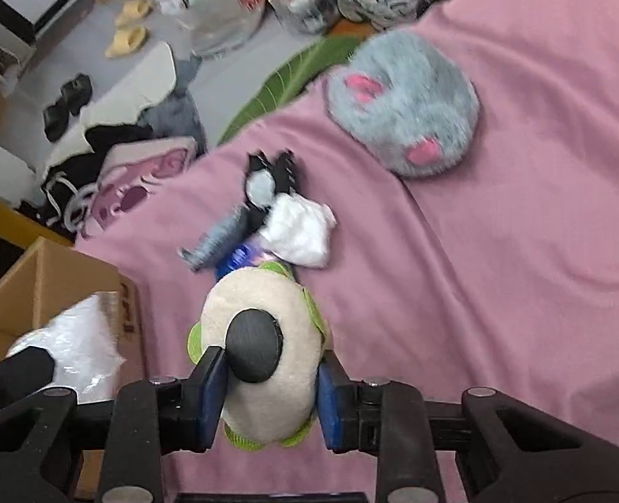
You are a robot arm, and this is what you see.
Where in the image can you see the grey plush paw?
(408, 103)
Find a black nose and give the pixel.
(264, 360)
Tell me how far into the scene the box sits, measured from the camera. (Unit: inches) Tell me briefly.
Depth: 11.8 in.
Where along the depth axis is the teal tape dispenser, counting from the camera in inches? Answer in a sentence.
I can't answer that: there isn't a teal tape dispenser in the photo.
